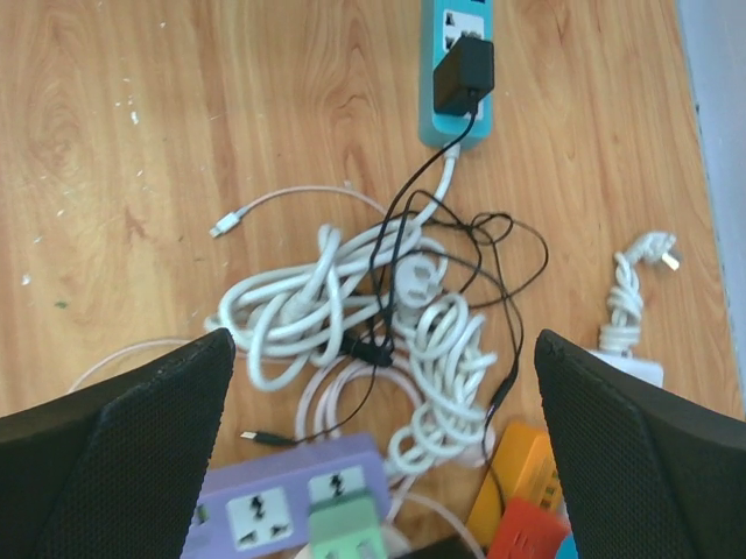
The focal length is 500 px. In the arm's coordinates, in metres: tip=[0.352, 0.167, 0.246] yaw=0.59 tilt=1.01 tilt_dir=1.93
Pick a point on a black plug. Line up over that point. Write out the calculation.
Black plug: at (463, 82)
Where the gripper would land: (298, 336)
Gap right in the picture ≈ 0.098 m
Gap up in the picture ≈ 0.164 m
Picture right, in the arm's axes = (cos(yaw), sin(yaw)) = (cos(0.59), sin(0.59)) = (0.831, 0.556)
Picture up, in the arm's axes = (-sin(yaw), cos(yaw)) = (-0.556, 0.831)
Move = gap right × picture right + gap up × picture up = 0.098 × (0.831, 0.556) + 0.164 × (-0.556, 0.831) = (-0.010, 0.191) m
Goal = tip + move = (0.352, 0.167) + (-0.010, 0.191) = (0.342, 0.358) m
Length of the move = √((-0.010)² + 0.191²) = 0.191 m
Lined up before the move (within 0.02 m)? 0.191 ≥ 0.02, so no
